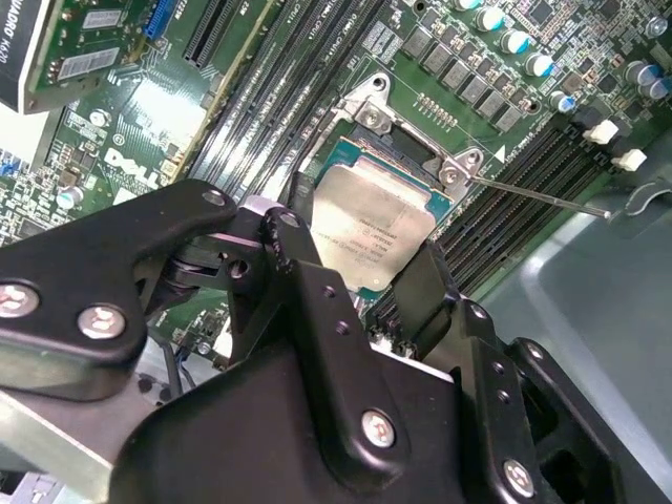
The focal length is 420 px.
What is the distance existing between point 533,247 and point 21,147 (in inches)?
10.01

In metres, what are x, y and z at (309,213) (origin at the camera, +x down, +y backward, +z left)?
(-0.011, -0.124, 0.007)

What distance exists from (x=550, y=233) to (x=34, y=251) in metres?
0.222

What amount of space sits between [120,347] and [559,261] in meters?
0.211

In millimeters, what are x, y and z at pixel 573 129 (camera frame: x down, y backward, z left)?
(-51, -175, -102)

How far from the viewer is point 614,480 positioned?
3.21 inches

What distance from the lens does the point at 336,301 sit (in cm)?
8.4

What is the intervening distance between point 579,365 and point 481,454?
128 millimetres

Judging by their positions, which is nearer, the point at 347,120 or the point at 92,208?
the point at 347,120

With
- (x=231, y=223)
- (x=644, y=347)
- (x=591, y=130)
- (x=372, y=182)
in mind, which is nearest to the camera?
(x=231, y=223)

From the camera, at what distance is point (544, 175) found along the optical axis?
0.648ft

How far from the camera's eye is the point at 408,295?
143mm

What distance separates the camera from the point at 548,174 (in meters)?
0.197

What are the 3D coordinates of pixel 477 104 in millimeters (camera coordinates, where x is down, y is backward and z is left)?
(-63, -180, -62)

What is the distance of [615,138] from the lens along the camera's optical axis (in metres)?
0.175

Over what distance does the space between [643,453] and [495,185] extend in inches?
4.71

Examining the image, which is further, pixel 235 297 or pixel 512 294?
pixel 512 294

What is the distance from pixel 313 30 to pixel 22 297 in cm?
15.1

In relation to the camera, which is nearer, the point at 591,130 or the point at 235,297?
the point at 235,297

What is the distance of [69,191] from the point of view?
0.199 meters

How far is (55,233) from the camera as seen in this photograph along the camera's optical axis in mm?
69

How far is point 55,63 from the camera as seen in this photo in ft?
0.375

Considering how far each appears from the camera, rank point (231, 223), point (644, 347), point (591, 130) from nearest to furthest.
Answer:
point (231, 223), point (644, 347), point (591, 130)
